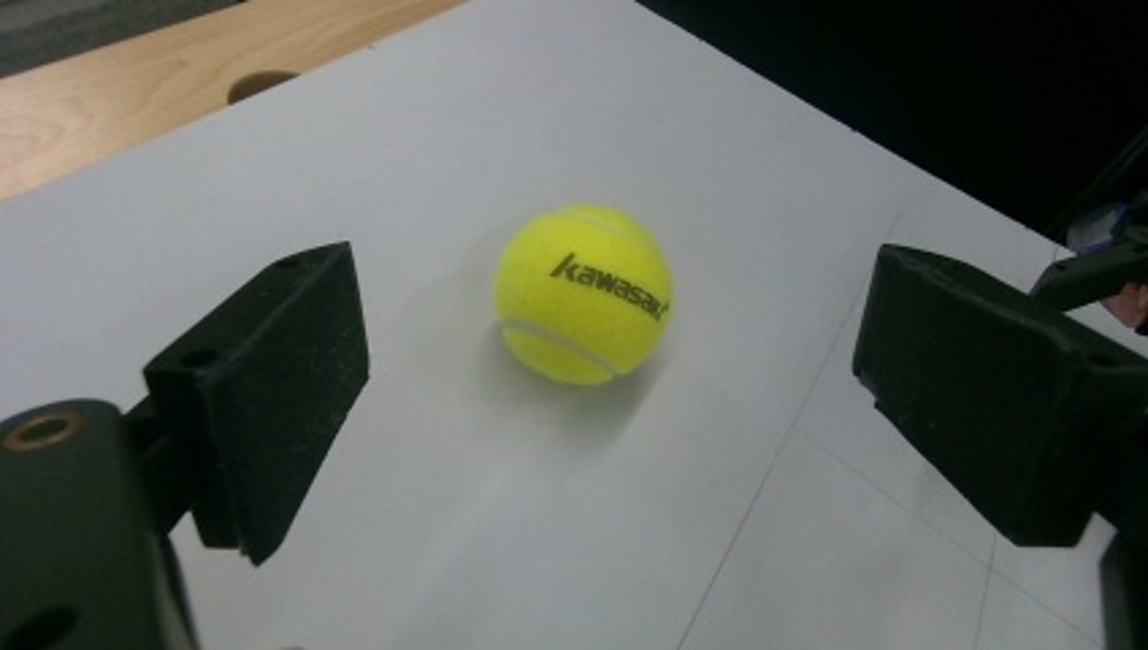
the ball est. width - 6 centimeters
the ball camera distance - 19 centimeters
